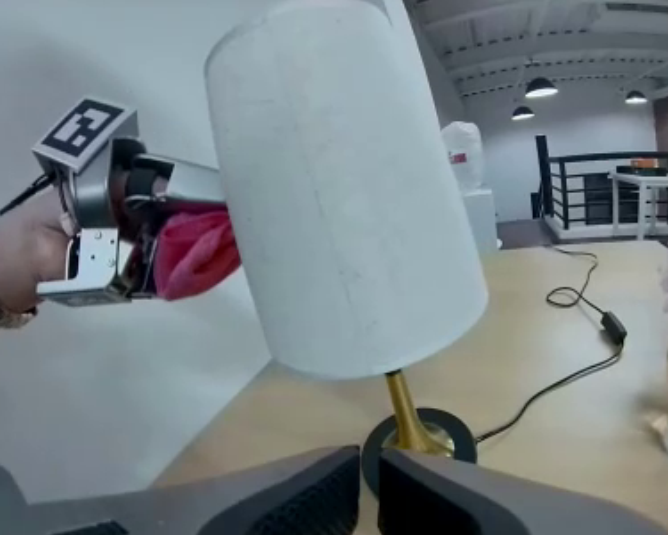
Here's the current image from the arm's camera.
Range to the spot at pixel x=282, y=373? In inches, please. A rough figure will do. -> 22
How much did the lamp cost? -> The photo can't tell us its price.
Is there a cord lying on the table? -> Yes, a black cord runs across the tabletop.
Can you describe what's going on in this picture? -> A table lamp with a white shade and a gold-colored stem stands on a light wooden table, with black gripper fingers in the foreground. On the left, a hand-held metal device with a black-and-white square marker holds a pinkish-red cloth against the shade. Behind them is a bright room with hanging lights and a dark railing.
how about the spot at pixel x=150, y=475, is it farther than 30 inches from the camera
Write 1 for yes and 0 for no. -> 0
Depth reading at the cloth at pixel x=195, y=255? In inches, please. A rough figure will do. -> 7
